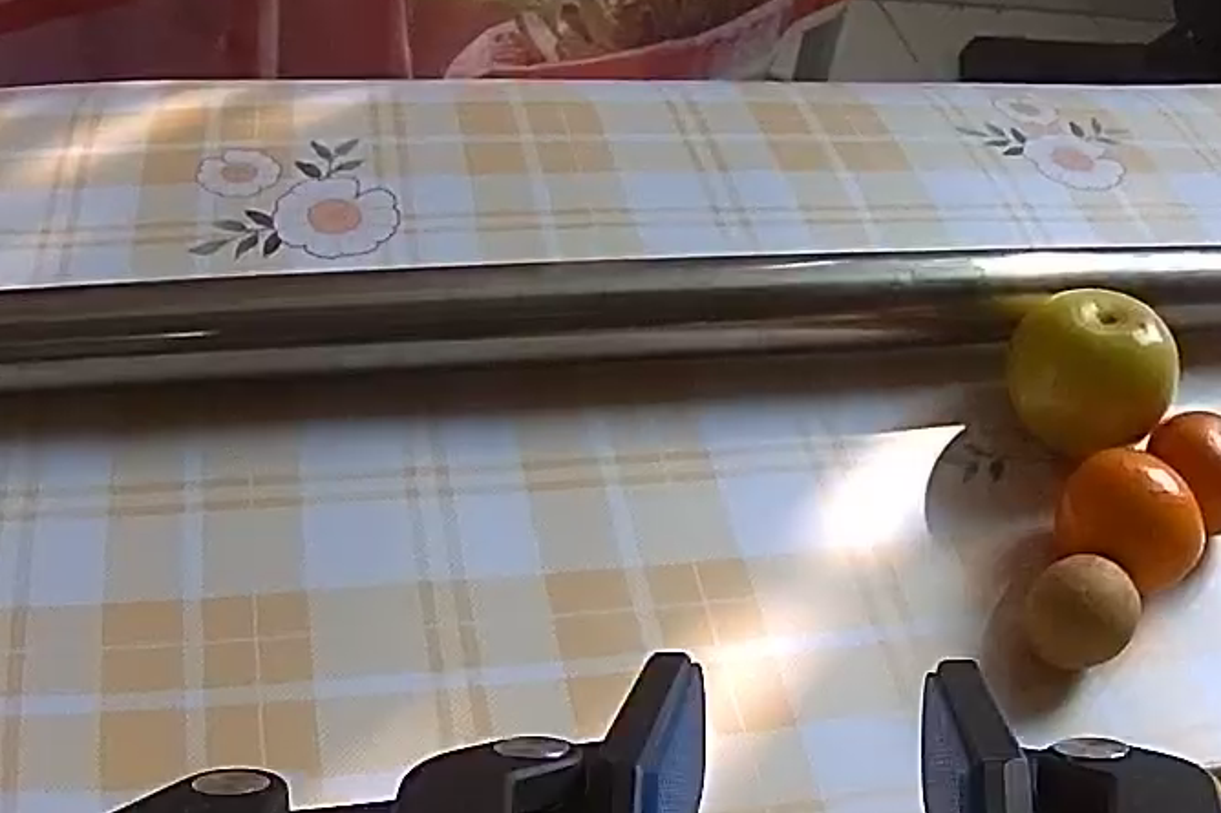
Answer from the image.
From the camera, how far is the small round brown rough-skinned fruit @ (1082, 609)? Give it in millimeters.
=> 315 millimeters from the camera.
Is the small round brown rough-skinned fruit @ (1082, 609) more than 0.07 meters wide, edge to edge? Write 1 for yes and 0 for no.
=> 0
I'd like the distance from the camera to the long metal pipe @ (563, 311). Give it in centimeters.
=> Its depth is about 35.0 centimeters.
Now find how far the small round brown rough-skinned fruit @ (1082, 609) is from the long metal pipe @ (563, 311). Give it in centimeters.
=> That's roughly 15.0 centimeters.
